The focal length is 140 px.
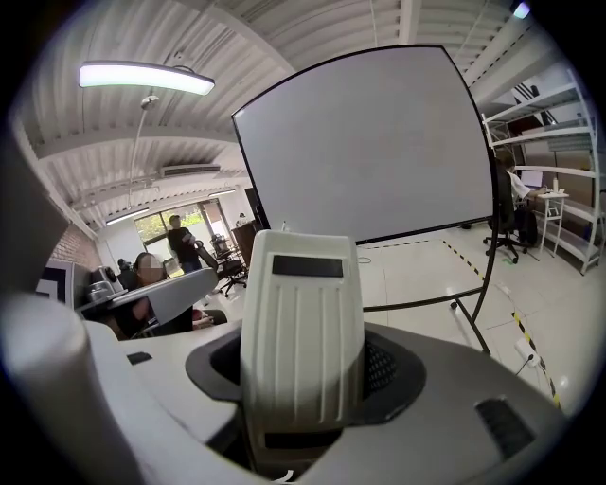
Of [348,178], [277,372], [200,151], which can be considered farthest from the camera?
[200,151]

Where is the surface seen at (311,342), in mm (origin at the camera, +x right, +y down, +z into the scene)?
(3, 53, 67)

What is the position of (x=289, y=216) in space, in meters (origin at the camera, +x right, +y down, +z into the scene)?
(-0.075, -0.132, 0.690)

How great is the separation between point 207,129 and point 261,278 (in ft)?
9.857

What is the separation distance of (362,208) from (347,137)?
29.6cm

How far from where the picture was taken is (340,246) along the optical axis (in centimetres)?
8.6

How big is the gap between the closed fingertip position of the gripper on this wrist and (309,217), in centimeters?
57.8

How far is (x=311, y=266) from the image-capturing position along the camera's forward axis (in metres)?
0.079

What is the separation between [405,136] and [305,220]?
0.553 metres

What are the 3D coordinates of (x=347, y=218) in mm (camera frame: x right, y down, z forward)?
(188, -108, 600)

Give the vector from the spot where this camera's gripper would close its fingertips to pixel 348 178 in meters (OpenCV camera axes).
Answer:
(0.187, -0.317, 0.432)

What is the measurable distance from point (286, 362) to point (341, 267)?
61mm

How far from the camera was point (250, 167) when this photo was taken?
662 mm

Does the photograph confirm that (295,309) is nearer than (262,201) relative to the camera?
Yes

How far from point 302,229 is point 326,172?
283mm

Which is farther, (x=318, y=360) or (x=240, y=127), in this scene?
(x=240, y=127)

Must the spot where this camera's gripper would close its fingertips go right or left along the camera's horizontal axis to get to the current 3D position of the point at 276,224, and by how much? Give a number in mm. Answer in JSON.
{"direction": "left", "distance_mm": 136}

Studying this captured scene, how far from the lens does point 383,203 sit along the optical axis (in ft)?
1.732

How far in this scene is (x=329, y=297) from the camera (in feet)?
0.245

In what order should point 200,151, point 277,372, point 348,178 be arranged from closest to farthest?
point 277,372 → point 348,178 → point 200,151

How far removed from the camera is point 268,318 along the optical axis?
0.067 metres

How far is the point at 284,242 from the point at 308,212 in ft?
1.920

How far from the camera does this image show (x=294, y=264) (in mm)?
78

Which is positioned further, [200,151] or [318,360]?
[200,151]

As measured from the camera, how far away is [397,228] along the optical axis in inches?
21.42

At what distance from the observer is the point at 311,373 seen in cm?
6.2

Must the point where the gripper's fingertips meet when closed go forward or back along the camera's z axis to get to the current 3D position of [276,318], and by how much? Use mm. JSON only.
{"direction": "back", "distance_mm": 39}
